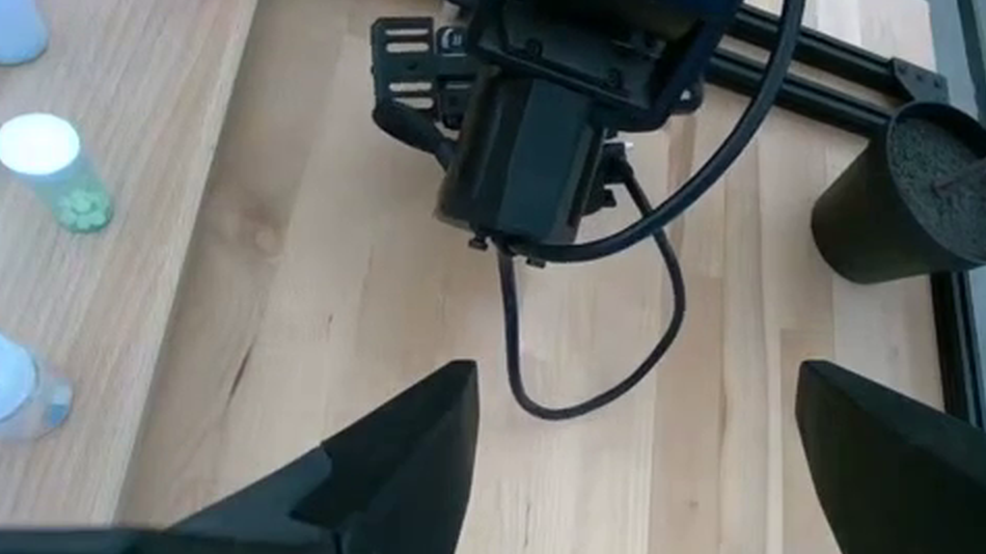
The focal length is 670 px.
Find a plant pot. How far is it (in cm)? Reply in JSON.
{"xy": [883, 243], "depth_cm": 45.8}
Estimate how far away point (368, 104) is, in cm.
42.6
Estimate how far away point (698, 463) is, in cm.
42.4
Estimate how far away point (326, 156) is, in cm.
40.5
